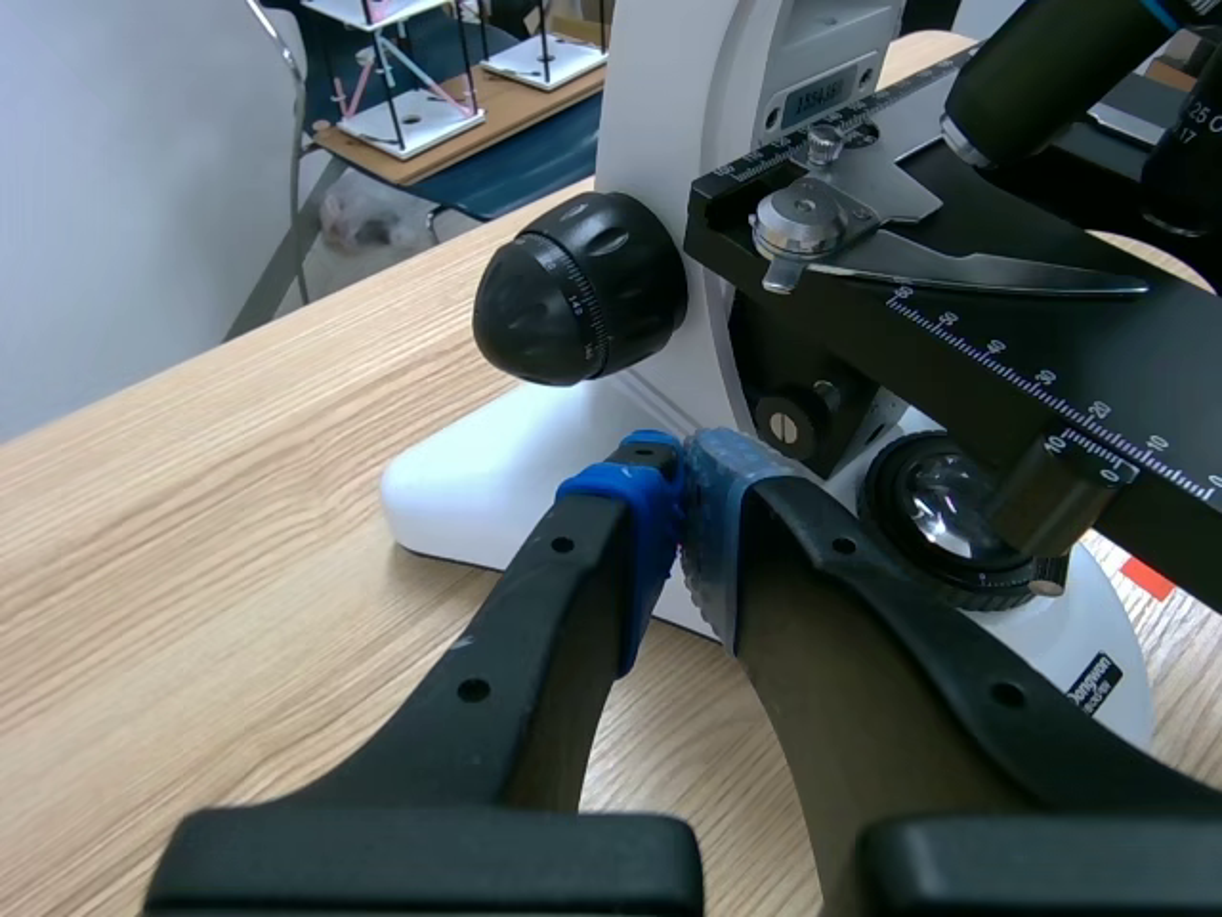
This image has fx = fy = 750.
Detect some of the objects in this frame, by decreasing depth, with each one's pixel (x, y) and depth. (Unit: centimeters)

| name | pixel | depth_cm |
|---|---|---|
| clear plastic bag | [359, 213] | 144.0 |
| wooden board | [510, 107] | 109.7 |
| blue chair | [526, 167] | 102.3 |
| wooden board | [209, 598] | 30.2 |
| white microscope | [749, 90] | 17.5 |

